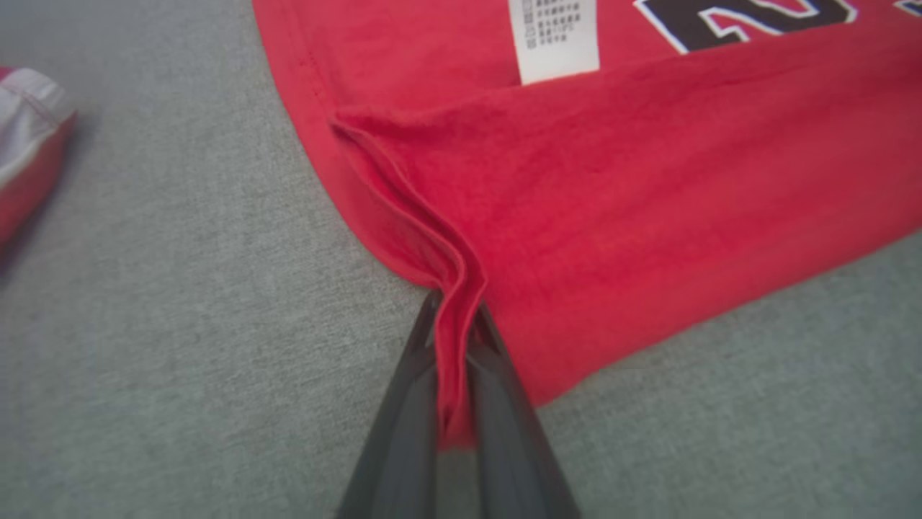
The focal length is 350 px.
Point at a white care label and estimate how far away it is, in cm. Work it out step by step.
Pixel: (555, 37)
Opposite edges: (514, 42), (596, 37)
Apparent size = √((596 − 514)² + (42 − 37)²) = 82 px
True size ≈ 2.4 cm
Depth = focal length × true size / apparent size = 350 × 2.4 / 82 = 10.2 cm
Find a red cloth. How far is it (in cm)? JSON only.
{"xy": [619, 197], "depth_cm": 10.3}
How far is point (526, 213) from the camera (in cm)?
10.4
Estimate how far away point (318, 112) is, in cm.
12.5
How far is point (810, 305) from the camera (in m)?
0.10
